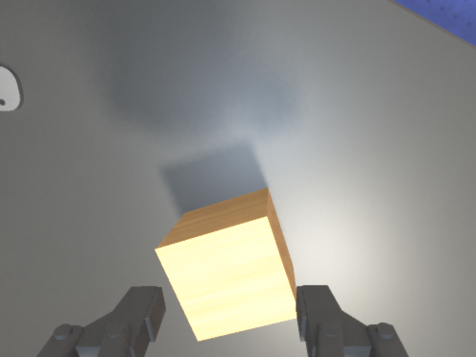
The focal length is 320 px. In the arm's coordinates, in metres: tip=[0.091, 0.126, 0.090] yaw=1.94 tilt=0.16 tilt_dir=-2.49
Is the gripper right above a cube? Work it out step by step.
Cube: pixel (230, 266)
Going straight down, the gripper lands at: (240, 246)
Error right in the image ≈ -0.005 m
Error up in the image ≈ -0.011 m
Image right, in the arm's axes = (cos(yaw), sin(yaw)) = (cos(1.94), sin(1.94)) = (-0.361, 0.933)
Image up, in the arm's axes = (-sin(yaw), cos(yaw)) = (-0.933, -0.361)
Move = error right × image right + error up × image up = -0.005 × (-0.361, 0.933) + (-0.011) × (-0.933, -0.361) = (0.012, -0.001) m
New position = tip + move = (0.091, 0.126) + (0.012, -0.001) = (0.103, 0.125) m
Length of the move = √(0.012² + (-0.001)²) = 0.012 m
Lined up (within 0.02 m)? 0.012 < 0.02, so yes
